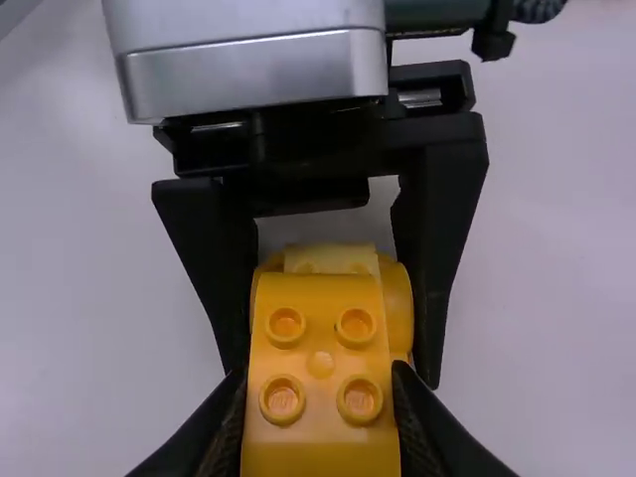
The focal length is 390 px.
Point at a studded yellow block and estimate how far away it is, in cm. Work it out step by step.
Location: (332, 305)
Opposite edges: (251, 357), (390, 366)
Size in pixels = sqrt((390 - 251)^2 + (366 - 357)^2) = 139 px
Real size: about 3.1 cm
Depth = focal length * real size / size in pixels = 390 * 3.1 / 139 = 8.7 cm
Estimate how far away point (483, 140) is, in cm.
10.8
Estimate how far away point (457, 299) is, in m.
0.169
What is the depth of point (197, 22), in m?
0.060
